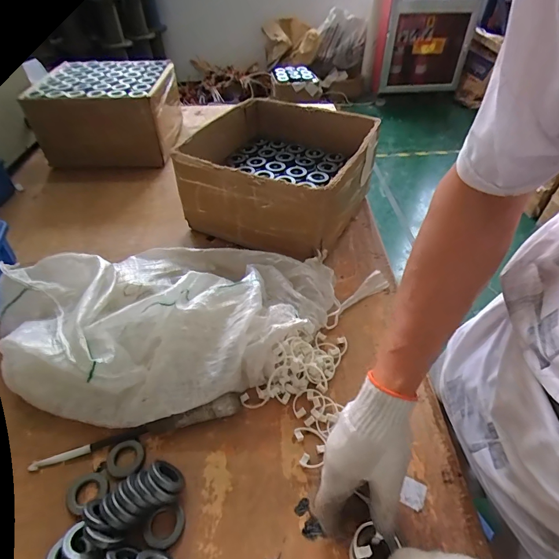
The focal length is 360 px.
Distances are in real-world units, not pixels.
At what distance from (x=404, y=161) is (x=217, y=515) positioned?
2662 millimetres

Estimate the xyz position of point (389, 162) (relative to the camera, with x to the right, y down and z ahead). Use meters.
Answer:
(0.784, -0.834, 2.581)

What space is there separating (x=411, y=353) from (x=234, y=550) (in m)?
0.28

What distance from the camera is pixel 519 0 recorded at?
227 mm

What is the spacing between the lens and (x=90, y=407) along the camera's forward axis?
0.47 meters

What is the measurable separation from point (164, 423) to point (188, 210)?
430 millimetres

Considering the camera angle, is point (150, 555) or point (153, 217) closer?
point (150, 555)

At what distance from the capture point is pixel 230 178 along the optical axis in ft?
2.01

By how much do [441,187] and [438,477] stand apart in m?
0.33

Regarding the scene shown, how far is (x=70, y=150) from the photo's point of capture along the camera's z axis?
0.96 m

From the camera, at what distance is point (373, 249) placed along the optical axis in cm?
72.6

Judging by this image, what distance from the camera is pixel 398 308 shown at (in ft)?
1.22

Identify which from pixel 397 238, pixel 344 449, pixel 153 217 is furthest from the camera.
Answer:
pixel 397 238

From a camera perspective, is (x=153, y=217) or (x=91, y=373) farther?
(x=153, y=217)

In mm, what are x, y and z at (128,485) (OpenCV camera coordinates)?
(-164, 223, 391)

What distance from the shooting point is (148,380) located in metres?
0.46

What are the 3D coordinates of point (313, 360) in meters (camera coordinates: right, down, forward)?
(0.048, 0.112, 0.500)

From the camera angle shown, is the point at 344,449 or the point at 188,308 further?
the point at 188,308

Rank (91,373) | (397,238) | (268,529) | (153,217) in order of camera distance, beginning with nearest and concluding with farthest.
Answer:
(268,529), (91,373), (153,217), (397,238)

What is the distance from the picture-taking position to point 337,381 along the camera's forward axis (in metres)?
0.52

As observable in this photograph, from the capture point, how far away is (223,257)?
63.6 centimetres

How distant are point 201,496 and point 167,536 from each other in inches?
1.95

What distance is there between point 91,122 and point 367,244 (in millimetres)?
730
